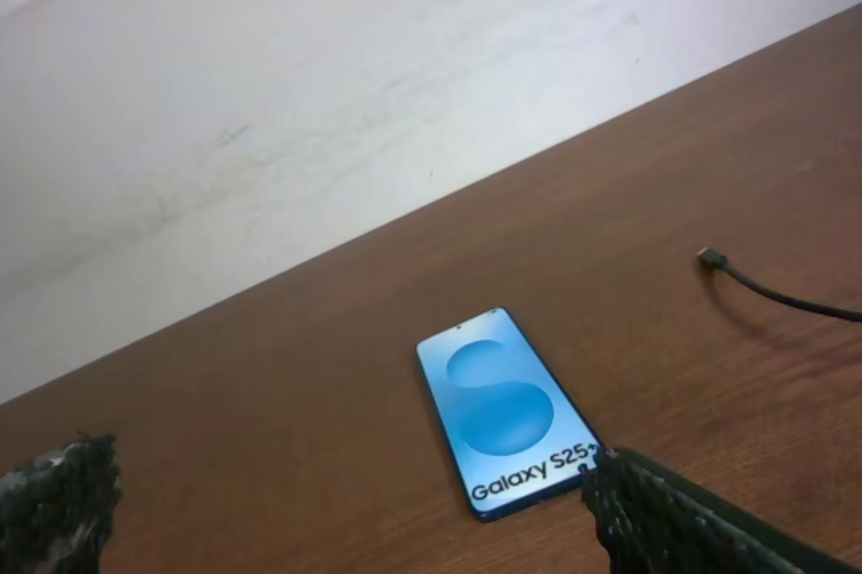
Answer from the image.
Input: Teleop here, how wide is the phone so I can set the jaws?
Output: roughly 2.9 inches
